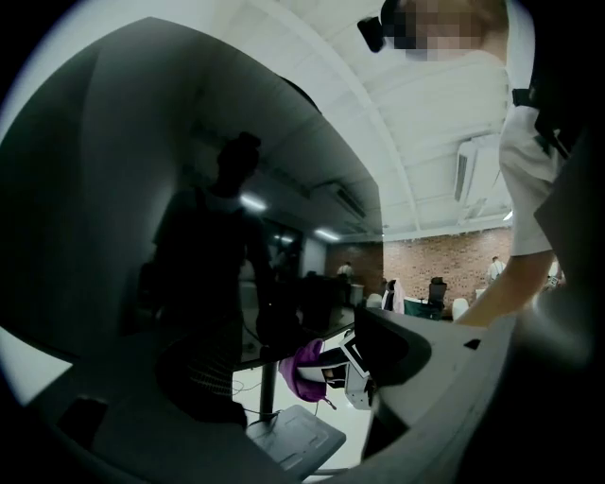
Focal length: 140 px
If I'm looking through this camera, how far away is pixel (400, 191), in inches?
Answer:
Pixel (400, 191) sits 100.3in from the camera.
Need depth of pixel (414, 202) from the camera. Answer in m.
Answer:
From the lens, pixel (414, 202) is about 2.804m away.
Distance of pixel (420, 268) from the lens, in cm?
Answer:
The z-distance from the camera to pixel (420, 268) is 382.5cm.
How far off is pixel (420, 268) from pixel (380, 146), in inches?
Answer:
The distance of pixel (380, 146) from pixel (420, 268) is about 162.0in.
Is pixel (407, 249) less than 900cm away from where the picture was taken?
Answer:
yep
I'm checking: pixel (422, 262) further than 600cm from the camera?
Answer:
nope
